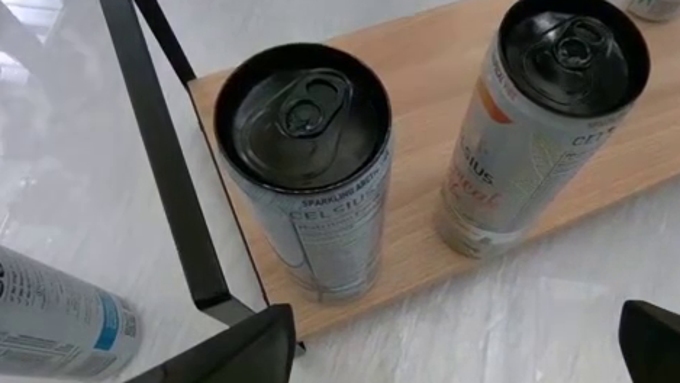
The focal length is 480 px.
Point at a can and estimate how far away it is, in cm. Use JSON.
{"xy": [303, 113], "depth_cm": 14.8}
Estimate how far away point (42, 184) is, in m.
0.335
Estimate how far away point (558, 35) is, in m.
0.167
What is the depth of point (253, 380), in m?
0.083
